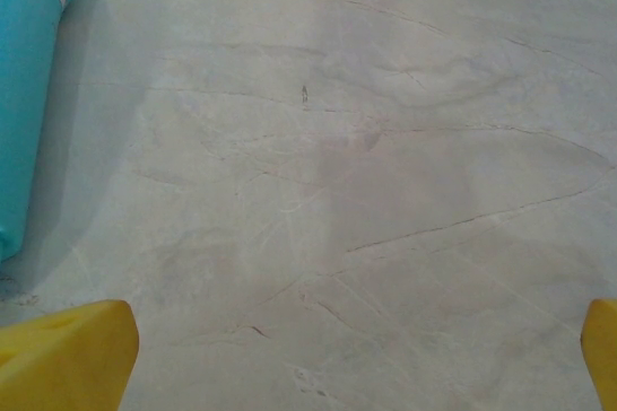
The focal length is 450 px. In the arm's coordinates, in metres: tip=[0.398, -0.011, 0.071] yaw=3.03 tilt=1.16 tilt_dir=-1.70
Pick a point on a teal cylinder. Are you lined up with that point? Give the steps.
Teal cylinder: at (28, 54)
Where the gripper would land, going straight down: (351, 388)
Error right in the image ≈ -0.137 m
Error up in the image ≈ 0.120 m
Image right, in the arm's axes = (cos(yaw), sin(yaw)) = (cos(3.03), sin(3.03)) = (-0.994, 0.111)
Image up, in the arm's axes = (-sin(yaw), cos(yaw)) = (-0.111, -0.994)
Move = error right × image right + error up × image up = -0.137 × (-0.994, 0.111) + 0.120 × (-0.111, -0.994) = (0.123, -0.134) m
New position = tip + move = (0.398, -0.011) + (0.123, -0.134) = (0.521, -0.145) m
Length of the move = √(0.123² + (-0.134)²) = 0.182 m
Lined up (within 0.02 m)? 0.182 ≥ 0.02, so no
